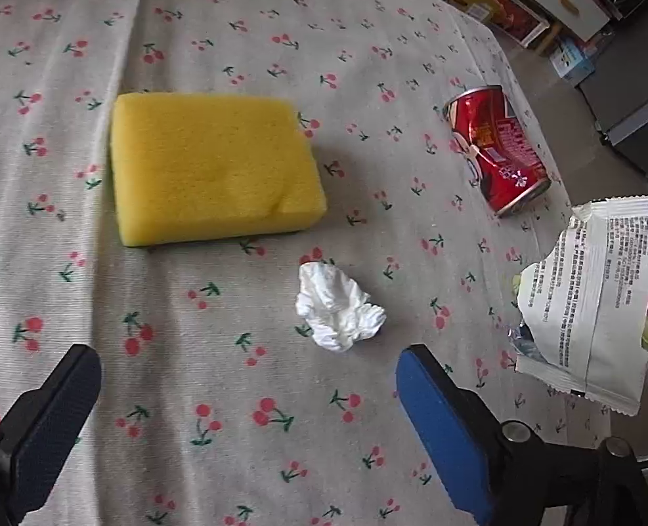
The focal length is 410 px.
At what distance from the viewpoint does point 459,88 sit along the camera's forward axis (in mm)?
307

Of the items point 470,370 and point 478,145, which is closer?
point 470,370

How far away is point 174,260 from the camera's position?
0.161 metres

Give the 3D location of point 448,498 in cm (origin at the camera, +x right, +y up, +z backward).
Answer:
(7.3, -12.7, -18.6)

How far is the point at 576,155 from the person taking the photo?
47.64 inches

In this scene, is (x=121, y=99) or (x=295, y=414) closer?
(x=121, y=99)

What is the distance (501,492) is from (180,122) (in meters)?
0.157

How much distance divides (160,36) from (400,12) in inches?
9.04

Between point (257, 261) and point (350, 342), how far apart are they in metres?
0.055

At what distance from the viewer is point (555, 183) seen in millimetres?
349

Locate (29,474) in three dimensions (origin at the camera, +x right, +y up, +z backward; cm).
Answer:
(-6.2, -4.9, -6.2)

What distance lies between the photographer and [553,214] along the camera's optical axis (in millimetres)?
319

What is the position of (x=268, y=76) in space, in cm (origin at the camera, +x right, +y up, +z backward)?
(-3.0, 11.0, -21.8)

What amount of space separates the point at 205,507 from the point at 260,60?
23.8cm

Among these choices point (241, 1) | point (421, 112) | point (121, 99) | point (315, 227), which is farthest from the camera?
point (421, 112)

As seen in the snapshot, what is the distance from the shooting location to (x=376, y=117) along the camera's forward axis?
9.72 inches

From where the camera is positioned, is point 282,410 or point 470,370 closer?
point 282,410

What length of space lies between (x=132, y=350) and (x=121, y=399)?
0.066 ft

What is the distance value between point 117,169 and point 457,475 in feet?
0.474

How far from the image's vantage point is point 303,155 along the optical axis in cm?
17.0

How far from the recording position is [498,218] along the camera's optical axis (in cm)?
27.3

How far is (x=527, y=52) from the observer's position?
1346mm

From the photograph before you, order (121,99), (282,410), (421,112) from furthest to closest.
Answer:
(421,112) → (282,410) → (121,99)
